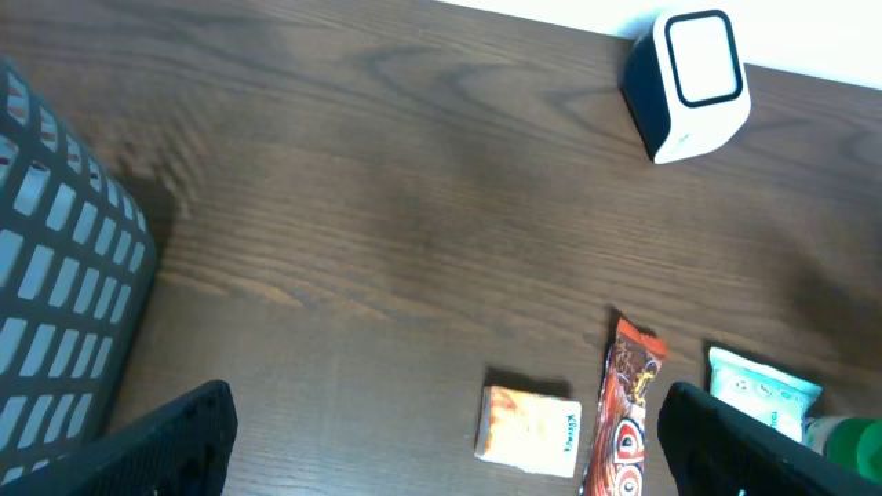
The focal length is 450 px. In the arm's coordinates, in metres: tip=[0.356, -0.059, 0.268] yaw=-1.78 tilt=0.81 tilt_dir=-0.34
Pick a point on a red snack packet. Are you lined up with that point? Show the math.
Red snack packet: pixel (638, 350)
Spot straight below the gripper: (394, 408)
Error right in the picture ≈ 0.194 m
Error up in the picture ≈ 0.045 m
Picture right, in the arm's axes = (cos(yaw), sin(yaw)) = (cos(-1.78), sin(-1.78)) = (-0.208, -0.978)
Picture up, in the arm's axes = (-sin(yaw), cos(yaw)) = (0.978, -0.208)
Move = error right × picture right + error up × picture up = 0.194 × (-0.208, -0.978) + 0.045 × (0.978, -0.208) = (0.004, -0.199) m
New position = tip + move = (0.356, -0.059) + (0.004, -0.199) = (0.360, -0.258) m
Length of the move = √(0.004² + (-0.199)²) = 0.199 m
Lined up (within 0.02 m)? 0.199 ≥ 0.02, so no
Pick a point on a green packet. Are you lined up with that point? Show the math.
Green packet: pixel (764, 391)
Spot straight below the gripper: (394, 408)
Error right in the picture ≈ 0.297 m
Error up in the picture ≈ 0.014 m
Picture right, in the arm's axes = (cos(yaw), sin(yaw)) = (cos(-1.78), sin(-1.78)) = (-0.208, -0.978)
Picture up, in the arm's axes = (-sin(yaw), cos(yaw)) = (0.978, -0.208)
Move = error right × picture right + error up × picture up = 0.297 × (-0.208, -0.978) + 0.014 × (0.978, -0.208) = (-0.048, -0.293) m
New position = tip + move = (0.356, -0.059) + (-0.048, -0.293) = (0.308, -0.352) m
Length of the move = √((-0.048)² + (-0.293)²) = 0.297 m
Lined up (within 0.02 m)? 0.297 ≥ 0.02, so no
